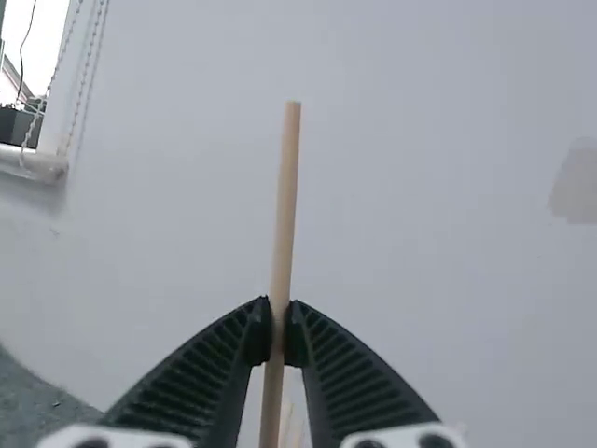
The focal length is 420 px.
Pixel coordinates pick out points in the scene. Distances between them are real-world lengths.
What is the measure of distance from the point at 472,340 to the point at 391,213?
0.113 meters

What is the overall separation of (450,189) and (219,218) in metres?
0.208

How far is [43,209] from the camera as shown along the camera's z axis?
50.3 cm

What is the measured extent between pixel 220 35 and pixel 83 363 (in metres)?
0.390

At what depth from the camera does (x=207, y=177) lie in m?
0.407

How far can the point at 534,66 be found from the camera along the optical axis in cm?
29.5

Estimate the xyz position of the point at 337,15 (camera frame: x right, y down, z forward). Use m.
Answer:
(0.035, -0.166, 0.345)

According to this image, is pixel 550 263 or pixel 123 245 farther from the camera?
pixel 123 245

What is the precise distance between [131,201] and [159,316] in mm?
125

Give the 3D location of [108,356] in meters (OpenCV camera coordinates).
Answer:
(-0.207, 0.151, 0.473)

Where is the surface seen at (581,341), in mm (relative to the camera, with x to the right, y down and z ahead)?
(197, 83, 291)

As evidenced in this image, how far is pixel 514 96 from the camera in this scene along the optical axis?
0.984ft

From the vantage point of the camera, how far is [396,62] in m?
0.329

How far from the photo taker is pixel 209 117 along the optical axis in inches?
15.89

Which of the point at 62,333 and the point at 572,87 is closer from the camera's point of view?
the point at 572,87

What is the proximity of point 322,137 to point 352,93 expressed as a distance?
42 millimetres

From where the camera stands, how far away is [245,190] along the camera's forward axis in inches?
15.37

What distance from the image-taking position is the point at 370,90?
1.106ft

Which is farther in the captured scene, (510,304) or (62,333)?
(62,333)

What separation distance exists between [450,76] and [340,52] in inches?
3.47

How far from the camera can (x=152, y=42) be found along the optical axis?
427 mm
